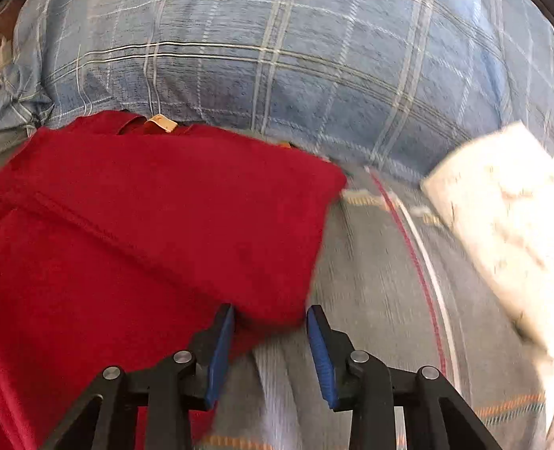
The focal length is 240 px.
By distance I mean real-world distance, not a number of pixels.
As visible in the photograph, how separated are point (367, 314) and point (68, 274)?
20.1cm

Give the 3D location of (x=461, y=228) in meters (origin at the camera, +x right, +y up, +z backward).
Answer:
(0.198, 0.002, -0.208)

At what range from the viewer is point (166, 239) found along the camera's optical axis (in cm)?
13.1

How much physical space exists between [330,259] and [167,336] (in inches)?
4.78

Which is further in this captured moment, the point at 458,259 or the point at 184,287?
the point at 458,259

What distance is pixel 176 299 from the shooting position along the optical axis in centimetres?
12.0

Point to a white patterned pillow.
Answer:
(510, 229)

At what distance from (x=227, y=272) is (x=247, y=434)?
0.284 feet

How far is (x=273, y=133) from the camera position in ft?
1.058

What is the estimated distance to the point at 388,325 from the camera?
0.478ft

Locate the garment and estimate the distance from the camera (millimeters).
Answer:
[145,233], 131 millimeters

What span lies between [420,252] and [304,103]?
0.734 ft

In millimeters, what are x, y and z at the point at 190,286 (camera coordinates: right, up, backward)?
(-46, -32, -122)

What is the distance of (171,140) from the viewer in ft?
0.614

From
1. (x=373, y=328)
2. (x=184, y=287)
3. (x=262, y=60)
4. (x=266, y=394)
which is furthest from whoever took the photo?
(x=262, y=60)

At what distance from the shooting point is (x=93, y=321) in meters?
0.100

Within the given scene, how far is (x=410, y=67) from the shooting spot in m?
0.241

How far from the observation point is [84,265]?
0.119 meters

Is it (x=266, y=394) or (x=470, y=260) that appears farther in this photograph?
(x=470, y=260)
